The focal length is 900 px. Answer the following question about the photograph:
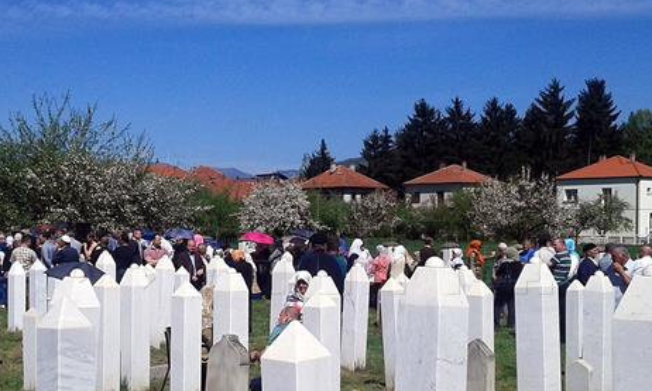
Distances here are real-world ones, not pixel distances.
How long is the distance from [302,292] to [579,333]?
3.62 metres

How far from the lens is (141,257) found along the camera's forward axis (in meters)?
20.2

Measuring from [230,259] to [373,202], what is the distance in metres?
51.7

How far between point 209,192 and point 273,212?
20.1 feet

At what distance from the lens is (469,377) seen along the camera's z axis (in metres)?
7.70

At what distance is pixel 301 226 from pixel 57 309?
56.1 m

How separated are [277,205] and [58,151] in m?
27.4

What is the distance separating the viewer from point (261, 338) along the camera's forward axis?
1620cm

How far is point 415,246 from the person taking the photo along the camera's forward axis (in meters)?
58.8

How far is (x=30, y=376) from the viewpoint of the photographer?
10.9 meters

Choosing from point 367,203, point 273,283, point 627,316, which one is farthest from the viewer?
point 367,203

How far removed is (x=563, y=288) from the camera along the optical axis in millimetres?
14987

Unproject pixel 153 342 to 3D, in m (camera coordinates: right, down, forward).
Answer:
(-2.84, 2.41, 14.59)

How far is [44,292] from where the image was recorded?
14.6 m

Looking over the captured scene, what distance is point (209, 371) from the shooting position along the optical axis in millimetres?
6104

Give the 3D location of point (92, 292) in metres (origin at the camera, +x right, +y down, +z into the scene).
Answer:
(-2.27, 0.95, 8.63)

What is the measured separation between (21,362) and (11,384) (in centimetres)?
185

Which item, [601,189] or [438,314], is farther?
[601,189]

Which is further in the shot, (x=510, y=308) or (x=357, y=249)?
(x=357, y=249)

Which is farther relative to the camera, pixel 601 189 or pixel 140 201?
pixel 601 189

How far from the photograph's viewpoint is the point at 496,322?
62.2 ft

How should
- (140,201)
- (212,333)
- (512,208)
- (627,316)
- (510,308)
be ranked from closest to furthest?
(627,316) → (212,333) → (510,308) → (140,201) → (512,208)

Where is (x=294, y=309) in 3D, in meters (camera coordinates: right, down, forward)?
(-0.33, 1.21, 9.38)
